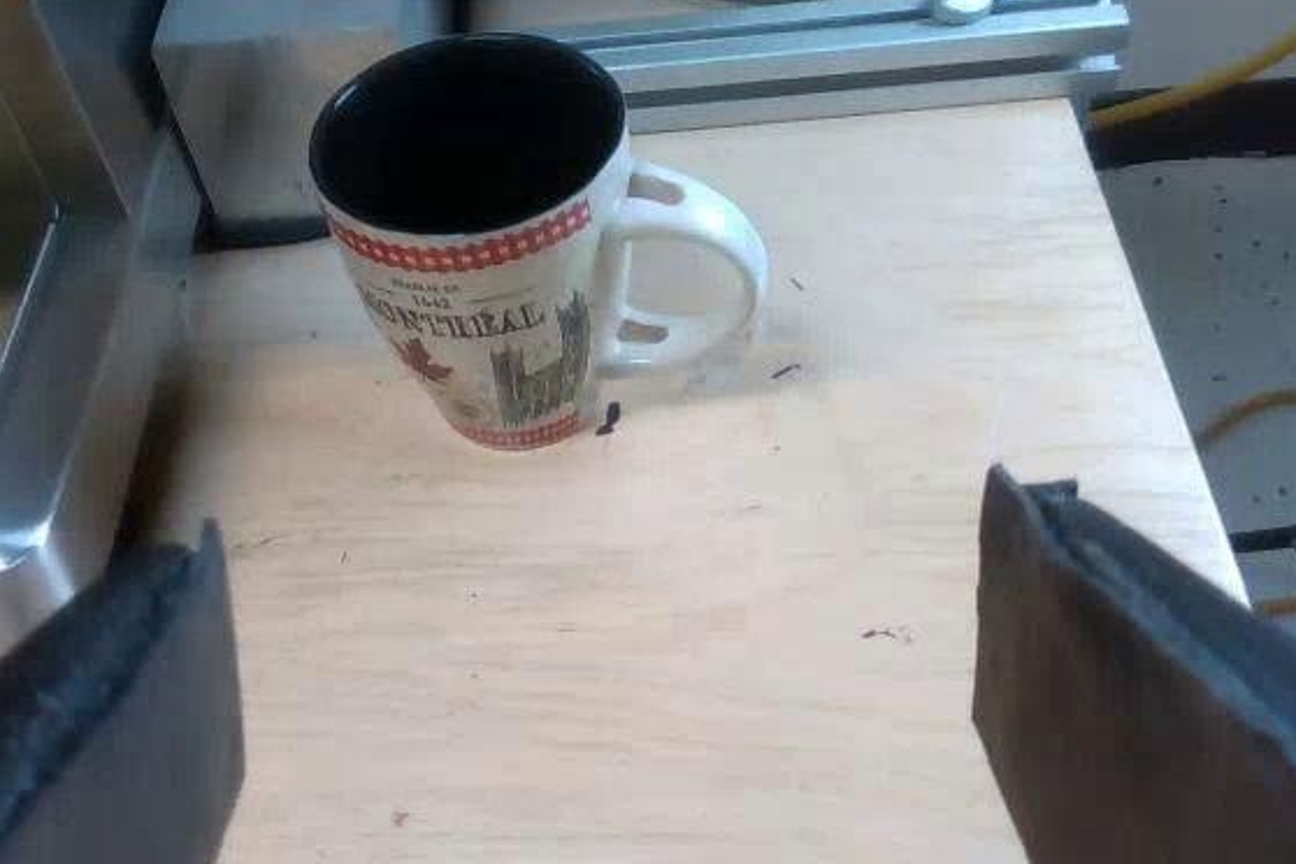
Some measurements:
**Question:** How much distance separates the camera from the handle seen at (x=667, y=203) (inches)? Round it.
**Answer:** ~14 in

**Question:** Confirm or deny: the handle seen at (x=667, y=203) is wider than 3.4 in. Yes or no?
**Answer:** No

